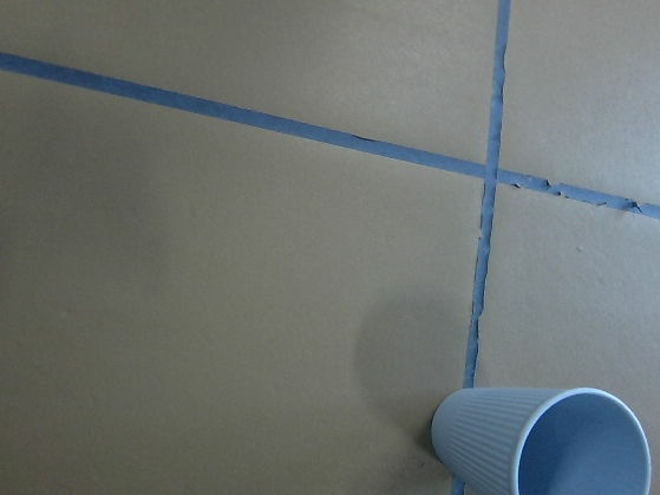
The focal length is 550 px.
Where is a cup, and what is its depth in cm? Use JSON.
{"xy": [559, 460], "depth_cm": 32.6}
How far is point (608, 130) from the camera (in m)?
0.42
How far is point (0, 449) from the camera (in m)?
0.29
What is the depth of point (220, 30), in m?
0.34
